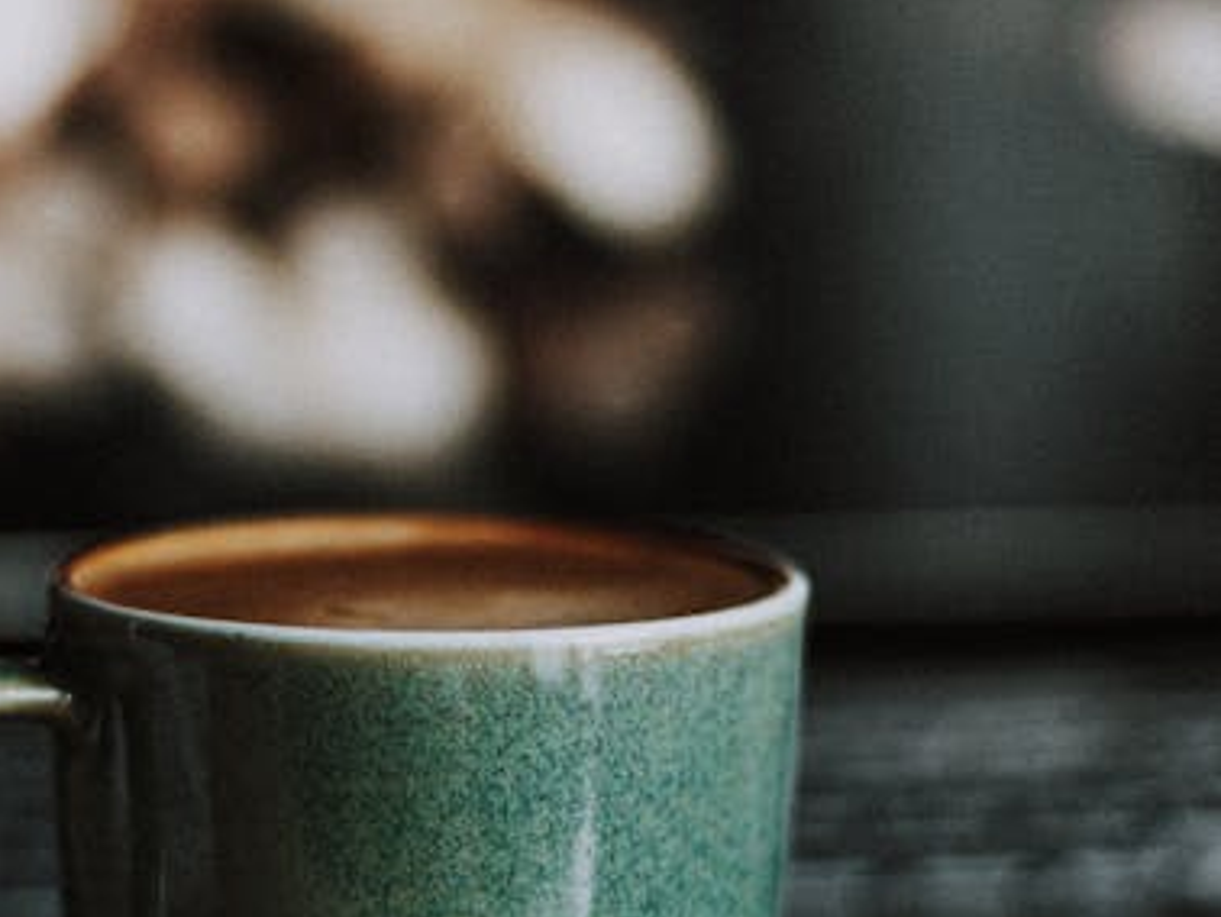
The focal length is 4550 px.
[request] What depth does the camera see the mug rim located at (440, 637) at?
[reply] Approximately 480 millimetres
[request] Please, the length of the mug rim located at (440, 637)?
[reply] Approximately 83 millimetres
